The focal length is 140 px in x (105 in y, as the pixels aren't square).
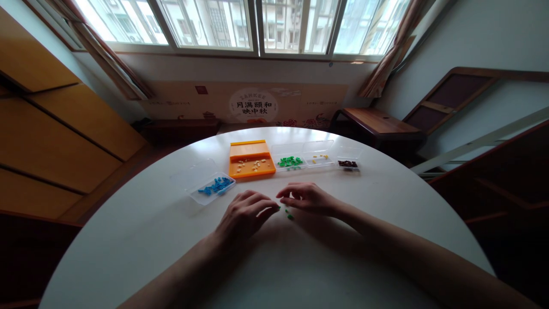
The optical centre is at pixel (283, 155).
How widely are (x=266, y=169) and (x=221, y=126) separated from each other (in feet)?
5.457

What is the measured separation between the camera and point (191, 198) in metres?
0.314

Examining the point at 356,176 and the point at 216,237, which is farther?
the point at 356,176

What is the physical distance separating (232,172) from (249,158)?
0.253 ft

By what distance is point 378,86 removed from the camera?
162.1cm

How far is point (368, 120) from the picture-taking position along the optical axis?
4.756 feet

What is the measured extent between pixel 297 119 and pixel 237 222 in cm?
191.7

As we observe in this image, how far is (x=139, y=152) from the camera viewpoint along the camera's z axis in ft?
4.467

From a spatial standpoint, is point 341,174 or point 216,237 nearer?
point 216,237

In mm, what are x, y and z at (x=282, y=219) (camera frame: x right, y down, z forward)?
(-3, 177, 285)

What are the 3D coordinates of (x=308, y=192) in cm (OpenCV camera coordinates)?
(4.6, 9.3, 25.7)

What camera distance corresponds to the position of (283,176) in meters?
0.391

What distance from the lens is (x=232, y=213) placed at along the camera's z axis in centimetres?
22.9

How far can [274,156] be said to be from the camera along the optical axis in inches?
17.92

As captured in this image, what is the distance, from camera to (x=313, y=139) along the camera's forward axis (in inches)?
105.82

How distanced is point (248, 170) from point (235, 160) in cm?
6.8

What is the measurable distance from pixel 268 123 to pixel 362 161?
1.672 m

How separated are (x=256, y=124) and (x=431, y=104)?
5.977 ft

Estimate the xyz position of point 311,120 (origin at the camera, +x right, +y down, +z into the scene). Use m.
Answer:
(0.394, -0.673, 2.012)

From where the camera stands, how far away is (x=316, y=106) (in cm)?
179.8
